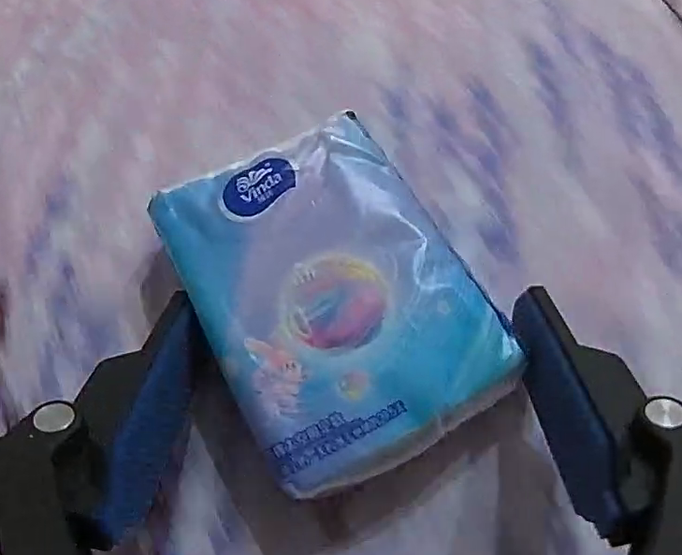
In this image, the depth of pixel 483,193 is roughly 149 millimetres.
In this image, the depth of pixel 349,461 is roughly 98 millimetres.
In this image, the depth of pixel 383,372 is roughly 102 millimetres.
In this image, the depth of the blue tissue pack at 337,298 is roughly 109 millimetres.
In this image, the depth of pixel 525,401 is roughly 124 millimetres.
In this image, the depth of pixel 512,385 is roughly 107 millimetres.
